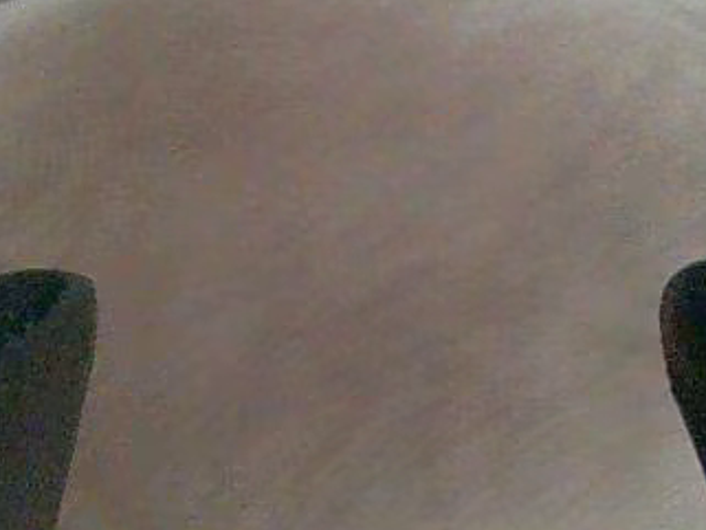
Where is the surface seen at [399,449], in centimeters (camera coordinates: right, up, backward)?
(1.2, -4.9, -24.3)

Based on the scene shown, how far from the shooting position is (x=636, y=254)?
278 mm

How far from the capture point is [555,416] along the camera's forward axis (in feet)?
0.81

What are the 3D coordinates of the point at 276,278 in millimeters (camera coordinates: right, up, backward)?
(-24, -4, -275)

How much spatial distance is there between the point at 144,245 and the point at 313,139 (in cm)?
7.1

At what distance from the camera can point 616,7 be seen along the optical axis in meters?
0.37

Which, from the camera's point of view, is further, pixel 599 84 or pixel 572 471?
pixel 599 84

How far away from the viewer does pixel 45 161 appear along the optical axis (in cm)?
32.8

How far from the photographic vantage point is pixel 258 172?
0.31m

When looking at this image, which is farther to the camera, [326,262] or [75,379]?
[326,262]

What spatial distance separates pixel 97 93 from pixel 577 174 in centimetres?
19.2

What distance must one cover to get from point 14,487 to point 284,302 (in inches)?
7.62

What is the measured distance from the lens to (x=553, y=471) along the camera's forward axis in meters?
0.24

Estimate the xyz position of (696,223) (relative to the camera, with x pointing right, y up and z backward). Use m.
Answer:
(0.107, 0.013, -0.286)

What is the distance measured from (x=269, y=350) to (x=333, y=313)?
22mm

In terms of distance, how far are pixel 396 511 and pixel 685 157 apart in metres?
0.16

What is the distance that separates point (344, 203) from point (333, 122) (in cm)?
4.4

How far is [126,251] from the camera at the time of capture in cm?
28.7

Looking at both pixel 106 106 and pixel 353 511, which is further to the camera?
pixel 106 106

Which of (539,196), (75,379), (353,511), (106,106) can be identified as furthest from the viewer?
(106,106)

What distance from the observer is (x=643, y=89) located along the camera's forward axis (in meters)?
0.33

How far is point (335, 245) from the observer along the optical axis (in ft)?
0.92

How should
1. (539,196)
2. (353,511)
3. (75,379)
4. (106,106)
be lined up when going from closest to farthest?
1. (75,379)
2. (353,511)
3. (539,196)
4. (106,106)
